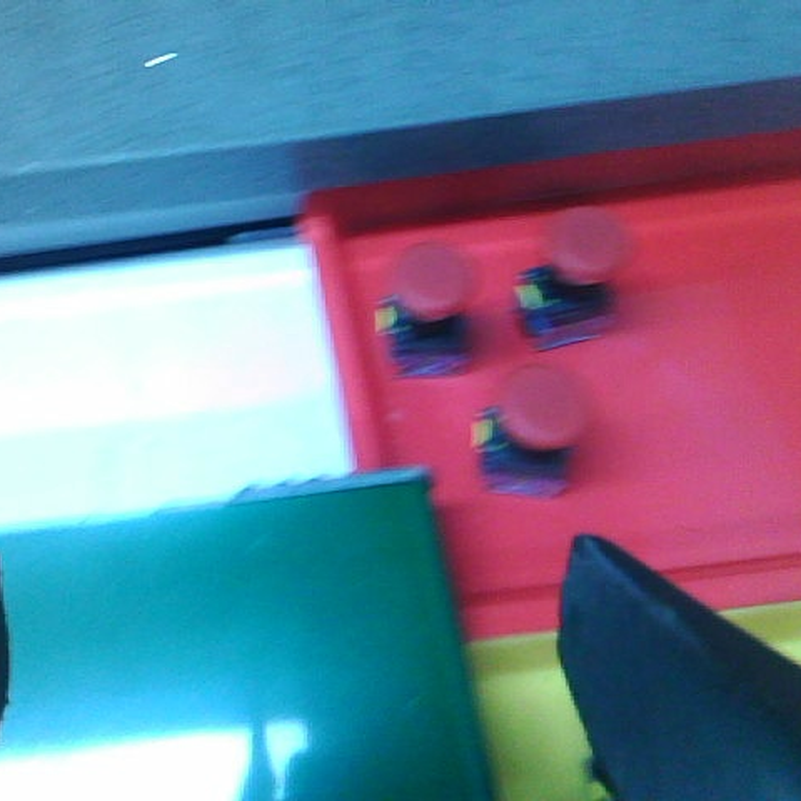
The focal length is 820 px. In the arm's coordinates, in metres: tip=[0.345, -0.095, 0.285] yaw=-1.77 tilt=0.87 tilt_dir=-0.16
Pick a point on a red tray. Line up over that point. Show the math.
Red tray: pixel (695, 471)
Going straight down, the gripper lands at: (329, 748)
Gap right in the picture ≈ 0.177 m
Gap up in the picture ≈ 0.123 m
Picture right, in the arm's axes = (cos(yaw), sin(yaw)) = (cos(-1.77), sin(-1.77)) = (-0.198, -0.980)
Picture up, in the arm's axes = (-sin(yaw), cos(yaw)) = (0.980, -0.198)
Move = gap right · picture right + gap up · picture up = 0.177 · (-0.198, -0.980) + 0.123 · (0.980, -0.198) = (0.085, -0.198) m
New position = tip + move = (0.345, -0.095) + (0.085, -0.198) = (0.430, -0.293) m
Distance to move = √(0.085² + (-0.198)²) = 0.215 m
Lined up before moving (within 0.02 m)? 0.215 ≥ 0.02, so no
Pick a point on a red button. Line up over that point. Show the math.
Red button: pixel (436, 279)
Going straight down, the gripper lands at: (329, 748)
Gap right in the picture ≈ 0.055 m
Gap up in the picture ≈ 0.186 m
Picture right, in the arm's axes = (cos(yaw), sin(yaw)) = (cos(-1.77), sin(-1.77)) = (-0.198, -0.980)
Picture up, in the arm's axes = (-sin(yaw), cos(yaw)) = (0.980, -0.198)
Move = gap right · picture right + gap up · picture up = 0.055 · (-0.198, -0.980) + 0.186 · (0.980, -0.198) = (0.171, -0.091) m
New position = tip + move = (0.345, -0.095) + (0.171, -0.091) = (0.516, -0.186) m
Distance to move = √(0.171² + (-0.091)²) = 0.194 m
Lined up before moving (within 0.02 m)? 0.194 ≥ 0.02, so no
